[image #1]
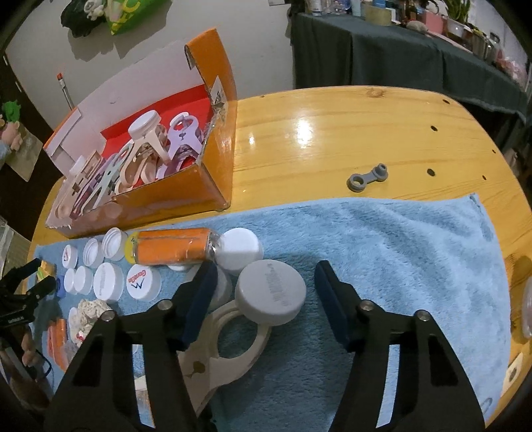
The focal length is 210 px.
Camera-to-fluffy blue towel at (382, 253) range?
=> ~12 centimeters
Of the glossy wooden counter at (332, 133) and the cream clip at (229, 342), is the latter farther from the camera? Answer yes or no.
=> no
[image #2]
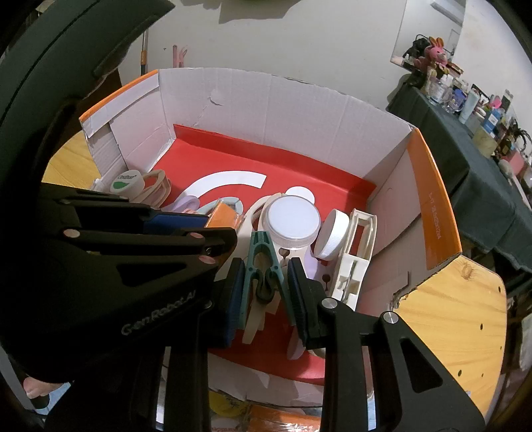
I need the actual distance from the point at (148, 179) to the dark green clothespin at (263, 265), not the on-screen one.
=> ~13 centimeters
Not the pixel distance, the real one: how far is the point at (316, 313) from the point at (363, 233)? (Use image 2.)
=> ~9 centimeters
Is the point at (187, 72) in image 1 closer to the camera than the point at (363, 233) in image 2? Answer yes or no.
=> no
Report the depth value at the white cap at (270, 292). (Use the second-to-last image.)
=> ~10 centimeters
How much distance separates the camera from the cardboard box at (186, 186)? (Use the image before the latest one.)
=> ~13 centimeters
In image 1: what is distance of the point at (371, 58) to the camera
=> ~33 centimeters
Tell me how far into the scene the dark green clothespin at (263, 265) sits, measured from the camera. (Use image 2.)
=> ~12 centimeters
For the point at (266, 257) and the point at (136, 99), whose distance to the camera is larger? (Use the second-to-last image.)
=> the point at (136, 99)
